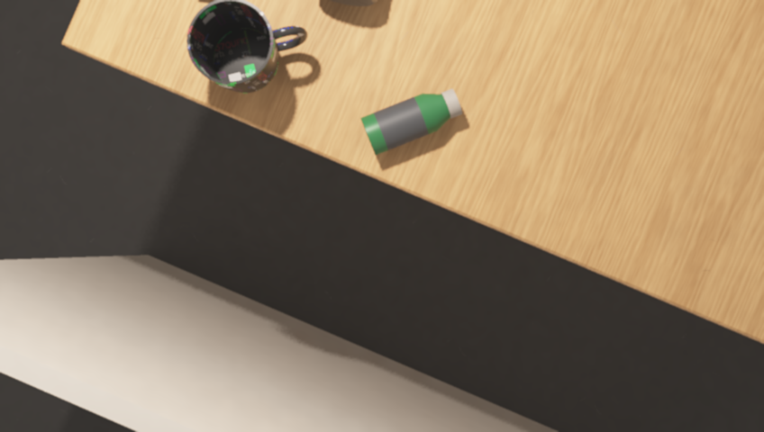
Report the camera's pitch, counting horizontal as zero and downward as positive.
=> 88 degrees
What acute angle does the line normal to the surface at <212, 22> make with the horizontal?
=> 4 degrees
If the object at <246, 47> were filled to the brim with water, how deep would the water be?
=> 10 cm
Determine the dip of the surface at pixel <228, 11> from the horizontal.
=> 87 degrees
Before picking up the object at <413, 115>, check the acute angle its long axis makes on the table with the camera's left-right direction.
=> 22 degrees
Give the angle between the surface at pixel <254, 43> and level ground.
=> 0 degrees
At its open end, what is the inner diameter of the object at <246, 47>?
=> 8 cm
